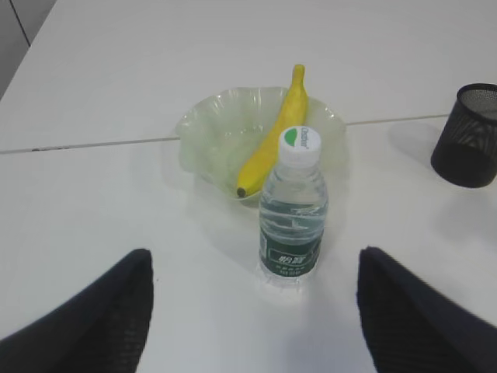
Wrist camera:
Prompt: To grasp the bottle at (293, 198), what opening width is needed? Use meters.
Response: About 0.056 meters, judging by the image.

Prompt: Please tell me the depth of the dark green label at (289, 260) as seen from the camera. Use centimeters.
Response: Estimated at 34.7 centimeters.

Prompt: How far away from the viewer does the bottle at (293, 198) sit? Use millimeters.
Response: Somewhere near 303 millimeters.

